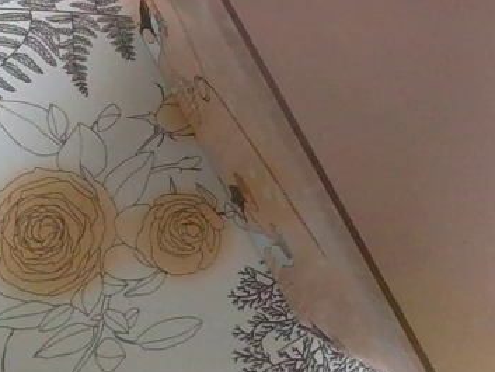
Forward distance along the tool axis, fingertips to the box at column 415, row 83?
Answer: 3.1 centimetres more.
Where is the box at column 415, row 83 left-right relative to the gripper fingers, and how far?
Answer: It's 3.5 centimetres to the right.
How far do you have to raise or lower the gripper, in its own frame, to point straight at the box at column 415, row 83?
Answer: You'd move 2.9 centimetres up.
